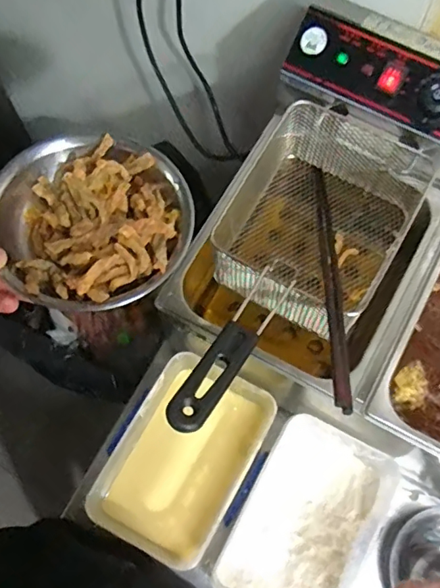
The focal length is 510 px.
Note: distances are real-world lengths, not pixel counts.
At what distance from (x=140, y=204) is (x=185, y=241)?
0.159ft

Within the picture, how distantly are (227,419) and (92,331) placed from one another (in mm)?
440

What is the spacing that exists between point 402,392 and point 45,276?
1.391 feet

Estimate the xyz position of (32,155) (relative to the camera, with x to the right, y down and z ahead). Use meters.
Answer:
(-0.166, -0.119, 0.471)

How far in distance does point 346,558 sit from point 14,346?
2.153 feet

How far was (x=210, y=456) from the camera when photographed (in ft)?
2.221

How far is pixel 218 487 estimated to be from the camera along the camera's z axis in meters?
0.666

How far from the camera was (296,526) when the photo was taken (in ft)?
2.122

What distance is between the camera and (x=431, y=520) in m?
0.648

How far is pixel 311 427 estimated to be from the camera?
0.655 meters

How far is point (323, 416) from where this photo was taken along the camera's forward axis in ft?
2.250

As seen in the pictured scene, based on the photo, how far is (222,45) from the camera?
0.858 m

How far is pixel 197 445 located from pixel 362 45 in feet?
1.759

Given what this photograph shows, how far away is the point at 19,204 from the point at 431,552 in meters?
0.632

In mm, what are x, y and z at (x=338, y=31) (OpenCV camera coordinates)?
(139, -303, 644)

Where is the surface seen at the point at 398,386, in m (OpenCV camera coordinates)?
(0.216, 0.114, 0.603)

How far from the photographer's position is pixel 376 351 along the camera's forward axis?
58.7cm

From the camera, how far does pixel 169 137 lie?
1.021 metres

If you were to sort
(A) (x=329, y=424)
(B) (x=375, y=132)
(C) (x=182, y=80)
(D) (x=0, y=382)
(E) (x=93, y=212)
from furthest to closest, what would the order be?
1. (D) (x=0, y=382)
2. (C) (x=182, y=80)
3. (A) (x=329, y=424)
4. (B) (x=375, y=132)
5. (E) (x=93, y=212)

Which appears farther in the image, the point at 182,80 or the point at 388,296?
the point at 182,80

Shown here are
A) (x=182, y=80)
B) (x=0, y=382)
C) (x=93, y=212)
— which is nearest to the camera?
(x=93, y=212)

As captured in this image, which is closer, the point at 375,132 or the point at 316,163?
the point at 375,132

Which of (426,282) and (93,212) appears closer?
(93,212)
